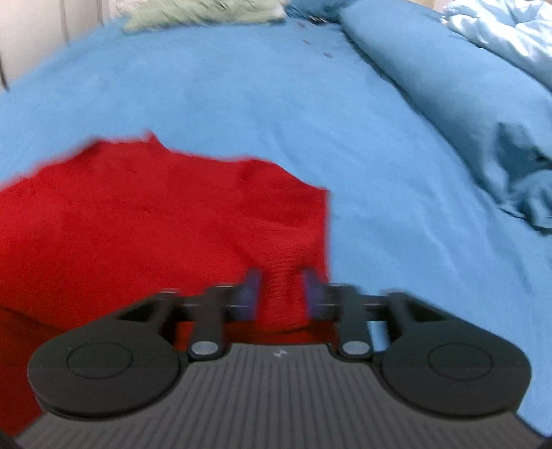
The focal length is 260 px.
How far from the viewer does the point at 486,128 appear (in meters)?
0.219

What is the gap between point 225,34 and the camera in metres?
0.627

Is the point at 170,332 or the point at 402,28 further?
the point at 402,28

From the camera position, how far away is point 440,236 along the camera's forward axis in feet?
0.703

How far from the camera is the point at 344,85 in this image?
41.3 cm

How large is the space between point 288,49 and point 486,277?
2.077 feet

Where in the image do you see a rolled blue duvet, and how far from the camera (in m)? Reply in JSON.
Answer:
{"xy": [465, 103], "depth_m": 0.246}

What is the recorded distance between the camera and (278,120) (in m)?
0.310

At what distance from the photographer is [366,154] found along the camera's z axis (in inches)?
10.98

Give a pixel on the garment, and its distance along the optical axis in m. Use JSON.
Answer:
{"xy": [155, 221], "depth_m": 0.188}

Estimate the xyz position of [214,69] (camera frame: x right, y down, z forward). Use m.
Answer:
(-0.125, -0.281, 0.418)

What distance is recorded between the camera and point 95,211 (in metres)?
0.184

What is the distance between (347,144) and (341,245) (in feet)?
0.460

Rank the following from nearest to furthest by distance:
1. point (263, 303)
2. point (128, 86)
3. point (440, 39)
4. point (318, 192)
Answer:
point (263, 303) < point (318, 192) < point (440, 39) < point (128, 86)

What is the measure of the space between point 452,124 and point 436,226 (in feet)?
0.550

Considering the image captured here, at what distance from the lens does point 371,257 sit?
0.198 metres

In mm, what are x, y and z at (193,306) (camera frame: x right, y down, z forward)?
(-30, 30, 81)

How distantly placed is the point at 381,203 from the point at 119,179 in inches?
10.14

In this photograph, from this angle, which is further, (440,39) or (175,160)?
(440,39)
